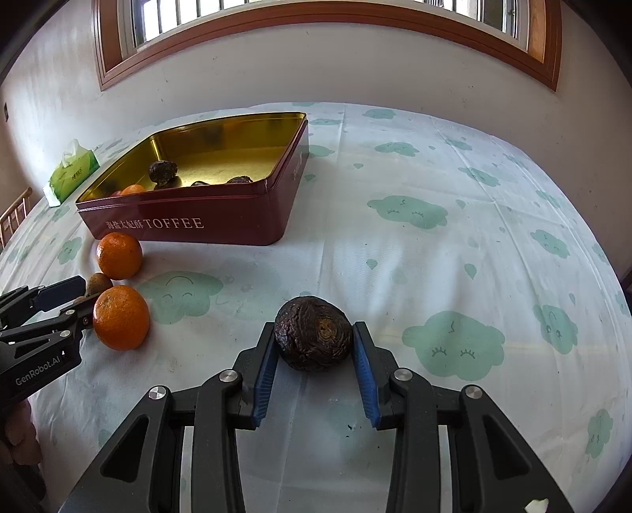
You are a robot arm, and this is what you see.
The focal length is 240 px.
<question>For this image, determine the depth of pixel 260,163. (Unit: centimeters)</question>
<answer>25.7 centimeters or so.</answer>
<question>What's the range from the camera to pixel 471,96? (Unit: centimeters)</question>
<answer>That's 41.7 centimeters.</answer>
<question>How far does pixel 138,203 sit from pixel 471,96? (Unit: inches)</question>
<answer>My estimate is 28.7 inches.</answer>
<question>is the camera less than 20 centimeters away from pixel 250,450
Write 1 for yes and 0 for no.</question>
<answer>1</answer>
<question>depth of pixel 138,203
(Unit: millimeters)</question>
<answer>About 148 millimeters from the camera.</answer>
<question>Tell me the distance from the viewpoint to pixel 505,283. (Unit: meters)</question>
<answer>0.145 meters, roughly.</answer>
